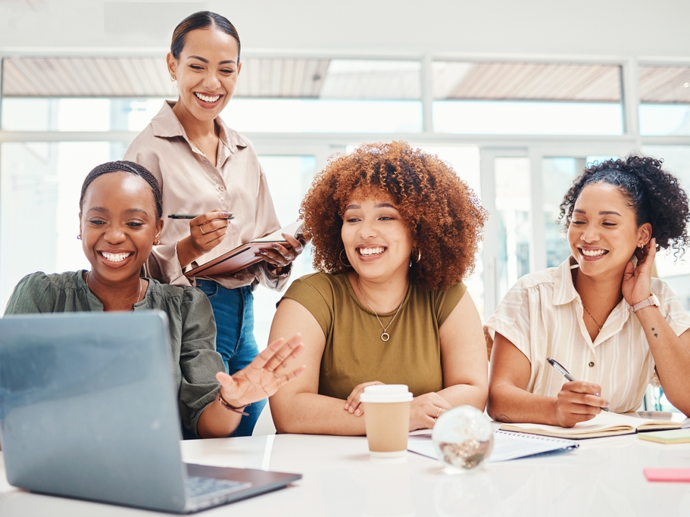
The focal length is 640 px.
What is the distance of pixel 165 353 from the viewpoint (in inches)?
25.0

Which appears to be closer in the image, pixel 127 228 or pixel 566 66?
pixel 127 228

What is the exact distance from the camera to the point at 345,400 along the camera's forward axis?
4.76 feet

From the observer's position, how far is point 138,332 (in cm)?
64

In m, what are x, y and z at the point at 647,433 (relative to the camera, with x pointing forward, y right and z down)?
(1.26, 0.60, 0.34)

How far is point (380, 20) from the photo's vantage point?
5.15 metres

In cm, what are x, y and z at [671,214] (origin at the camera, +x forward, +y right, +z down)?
(203, 103, -14)

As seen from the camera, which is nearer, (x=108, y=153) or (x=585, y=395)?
(x=585, y=395)

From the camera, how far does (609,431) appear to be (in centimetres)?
128

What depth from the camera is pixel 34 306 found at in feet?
4.82

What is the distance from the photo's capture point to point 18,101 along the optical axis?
5063 millimetres

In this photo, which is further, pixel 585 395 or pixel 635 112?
pixel 635 112

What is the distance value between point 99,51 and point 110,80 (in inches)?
9.0

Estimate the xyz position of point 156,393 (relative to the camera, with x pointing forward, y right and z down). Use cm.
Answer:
(65, -19, 14)

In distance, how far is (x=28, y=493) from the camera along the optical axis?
852mm

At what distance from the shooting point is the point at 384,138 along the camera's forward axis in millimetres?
5181

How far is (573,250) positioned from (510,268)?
329cm

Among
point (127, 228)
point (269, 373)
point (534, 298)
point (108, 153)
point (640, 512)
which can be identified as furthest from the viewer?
point (108, 153)

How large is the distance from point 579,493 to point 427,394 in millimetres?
569

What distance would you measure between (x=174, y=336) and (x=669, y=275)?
16.8 feet

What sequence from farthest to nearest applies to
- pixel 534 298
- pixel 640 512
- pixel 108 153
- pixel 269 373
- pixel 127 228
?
pixel 108 153 > pixel 534 298 > pixel 127 228 > pixel 269 373 > pixel 640 512

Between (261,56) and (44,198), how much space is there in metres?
2.03

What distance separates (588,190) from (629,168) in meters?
0.18
